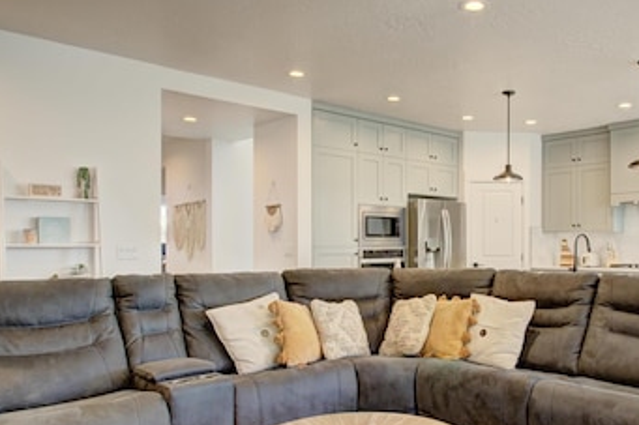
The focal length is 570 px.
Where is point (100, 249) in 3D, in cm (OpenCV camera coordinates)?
(-163, 30, 470)

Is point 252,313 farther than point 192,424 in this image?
Yes

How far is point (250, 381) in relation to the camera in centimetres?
309

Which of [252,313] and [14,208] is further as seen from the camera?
[14,208]

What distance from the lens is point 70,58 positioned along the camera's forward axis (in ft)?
15.4

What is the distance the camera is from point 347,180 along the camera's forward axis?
615 centimetres

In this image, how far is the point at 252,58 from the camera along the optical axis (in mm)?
4702

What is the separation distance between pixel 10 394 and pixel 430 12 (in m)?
3.03

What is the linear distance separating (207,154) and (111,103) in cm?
267

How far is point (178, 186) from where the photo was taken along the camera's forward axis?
322 inches

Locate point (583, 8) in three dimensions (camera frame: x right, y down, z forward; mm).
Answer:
(1614, -1246, 3314)

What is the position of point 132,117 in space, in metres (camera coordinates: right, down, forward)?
(-1.44, -0.75, 4.93)

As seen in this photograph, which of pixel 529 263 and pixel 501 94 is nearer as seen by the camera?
pixel 501 94

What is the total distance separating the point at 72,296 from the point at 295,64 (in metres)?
2.51

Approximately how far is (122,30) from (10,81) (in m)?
0.92

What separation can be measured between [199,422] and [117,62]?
313 cm

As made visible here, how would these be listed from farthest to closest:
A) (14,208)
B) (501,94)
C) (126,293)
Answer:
(501,94), (14,208), (126,293)

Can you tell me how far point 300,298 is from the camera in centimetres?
382

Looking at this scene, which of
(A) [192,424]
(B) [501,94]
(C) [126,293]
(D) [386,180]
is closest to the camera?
(A) [192,424]

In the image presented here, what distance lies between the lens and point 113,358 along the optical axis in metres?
3.14

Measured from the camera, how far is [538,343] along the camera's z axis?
3.21 meters

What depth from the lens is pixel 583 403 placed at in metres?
2.48

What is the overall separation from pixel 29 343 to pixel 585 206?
6.08 metres
